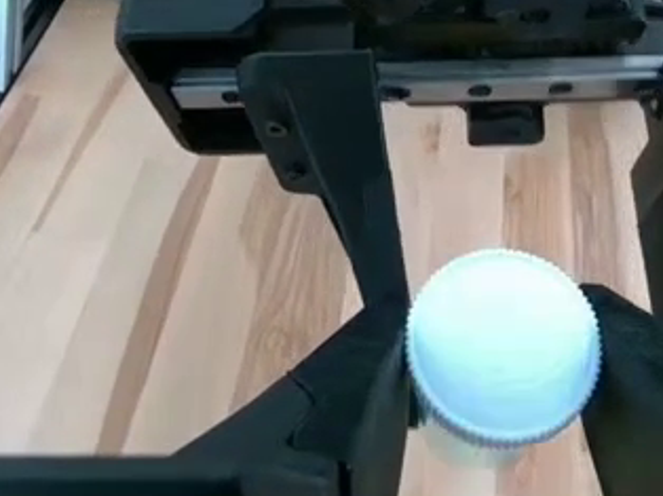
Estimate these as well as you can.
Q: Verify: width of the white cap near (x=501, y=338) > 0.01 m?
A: Yep.
